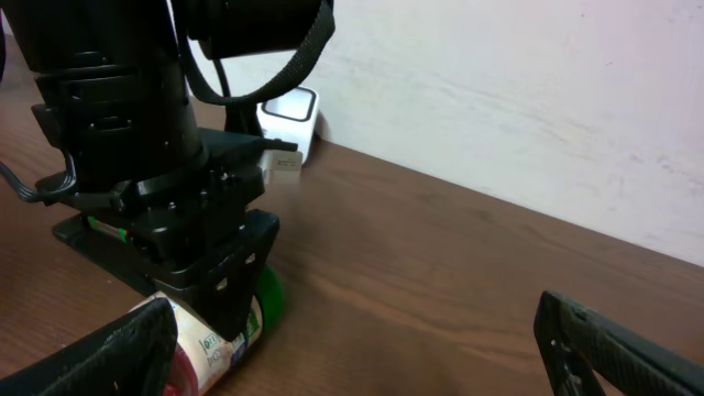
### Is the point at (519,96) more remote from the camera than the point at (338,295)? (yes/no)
yes

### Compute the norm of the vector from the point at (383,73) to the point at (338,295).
about 14.3 inches

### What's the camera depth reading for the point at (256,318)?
about 9.6 inches

